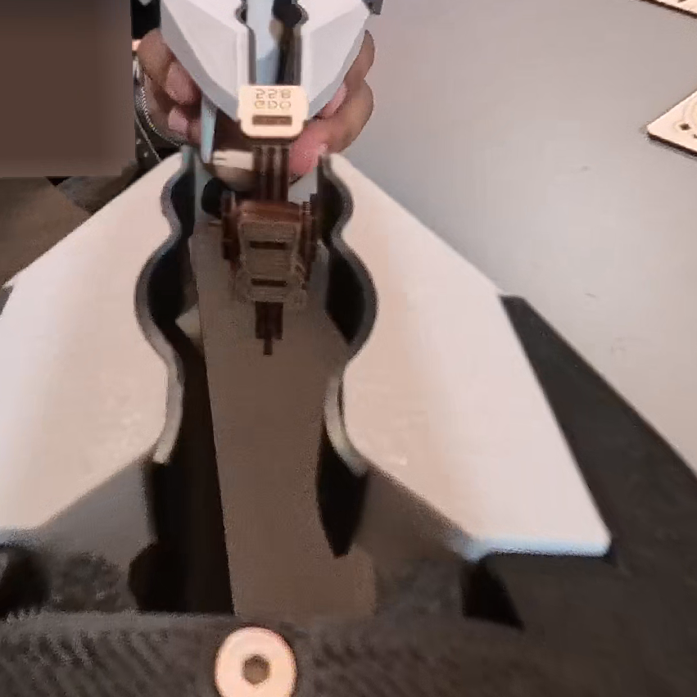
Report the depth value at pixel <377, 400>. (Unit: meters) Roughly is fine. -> Roughly 0.08 m from the viewpoint.
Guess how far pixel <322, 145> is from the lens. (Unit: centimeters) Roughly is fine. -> Roughly 23 cm from the viewpoint.
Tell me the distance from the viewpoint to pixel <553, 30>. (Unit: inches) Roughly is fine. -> 13 in, roughly.
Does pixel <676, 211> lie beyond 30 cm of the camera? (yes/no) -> No
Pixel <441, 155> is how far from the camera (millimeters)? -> Roughly 312 mm.
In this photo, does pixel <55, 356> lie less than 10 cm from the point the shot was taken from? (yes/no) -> Yes
